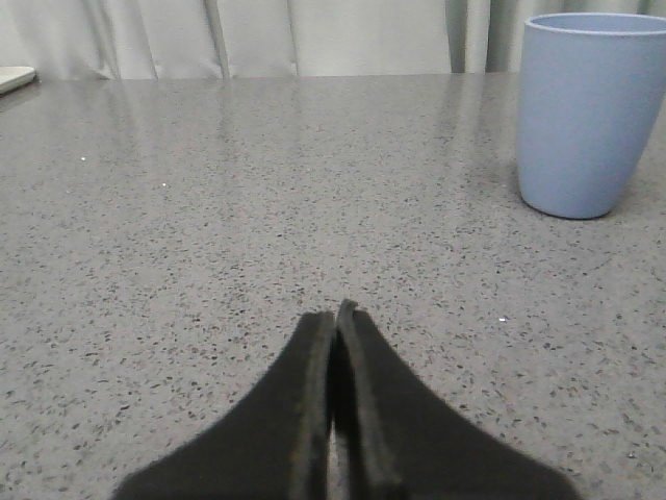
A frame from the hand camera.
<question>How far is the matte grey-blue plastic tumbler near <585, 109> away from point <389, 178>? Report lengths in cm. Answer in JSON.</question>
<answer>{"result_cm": 13.7}</answer>
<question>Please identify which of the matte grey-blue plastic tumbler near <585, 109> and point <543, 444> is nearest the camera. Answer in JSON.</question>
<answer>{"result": "point <543, 444>"}</answer>
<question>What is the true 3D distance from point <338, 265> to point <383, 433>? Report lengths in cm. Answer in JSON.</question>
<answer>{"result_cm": 19.7}</answer>
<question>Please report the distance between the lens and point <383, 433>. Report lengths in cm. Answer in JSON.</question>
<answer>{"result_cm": 6.9}</answer>
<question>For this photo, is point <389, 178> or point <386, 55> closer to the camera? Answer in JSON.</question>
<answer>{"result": "point <389, 178>"}</answer>
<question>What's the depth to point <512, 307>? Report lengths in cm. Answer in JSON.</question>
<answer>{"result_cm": 23.0}</answer>
